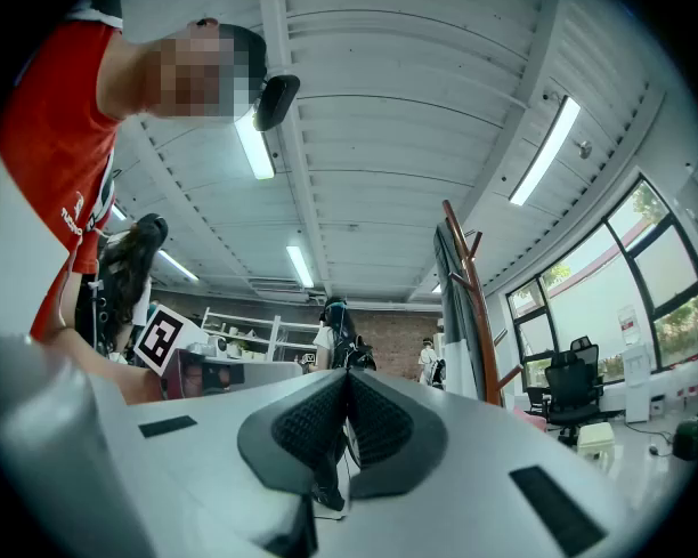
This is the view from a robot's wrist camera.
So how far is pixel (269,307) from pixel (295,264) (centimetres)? 210.7 centimetres
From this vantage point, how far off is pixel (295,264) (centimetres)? 250.4 centimetres
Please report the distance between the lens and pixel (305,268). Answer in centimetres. 259.1 centimetres
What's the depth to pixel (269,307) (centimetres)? 400.3 centimetres
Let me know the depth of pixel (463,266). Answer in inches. 19.9 inches
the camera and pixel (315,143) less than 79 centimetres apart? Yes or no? no
